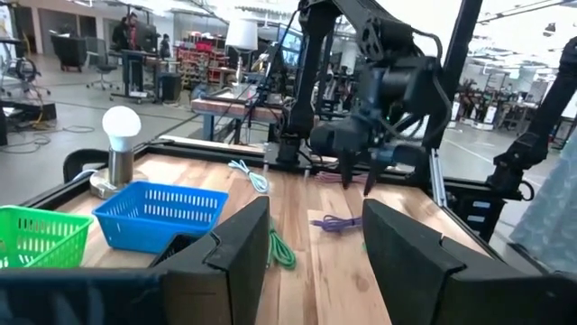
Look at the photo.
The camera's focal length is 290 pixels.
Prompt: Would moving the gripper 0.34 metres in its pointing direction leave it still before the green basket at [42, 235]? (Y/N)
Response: N

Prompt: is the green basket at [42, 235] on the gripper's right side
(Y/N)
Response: N

